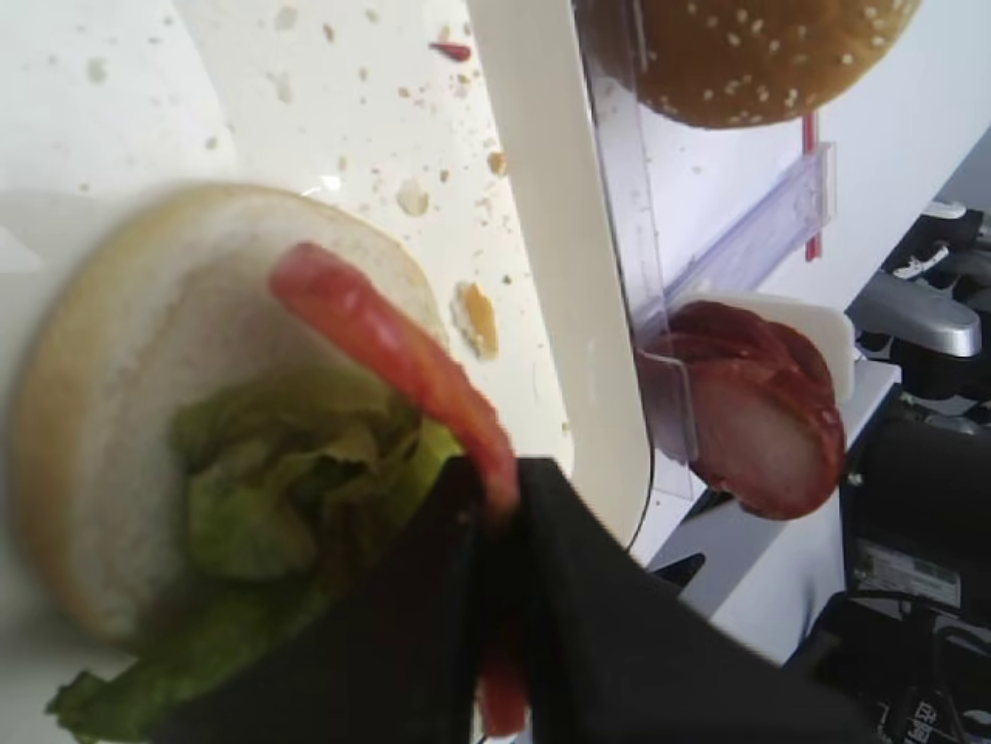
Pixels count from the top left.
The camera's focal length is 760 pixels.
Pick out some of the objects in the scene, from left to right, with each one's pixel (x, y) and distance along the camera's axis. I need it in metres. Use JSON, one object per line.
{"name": "white bread bun half", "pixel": [177, 309], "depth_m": 0.126}
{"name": "green lettuce leaf", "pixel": [298, 485], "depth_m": 0.138}
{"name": "white tray", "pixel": [474, 148], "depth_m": 0.187}
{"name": "clear plastic holder", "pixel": [610, 42], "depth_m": 0.184}
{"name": "sesame burger bun", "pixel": [708, 64], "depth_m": 0.173}
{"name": "clear plastic holder", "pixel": [802, 200], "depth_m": 0.331}
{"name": "silver metal device", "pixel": [920, 315], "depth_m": 0.913}

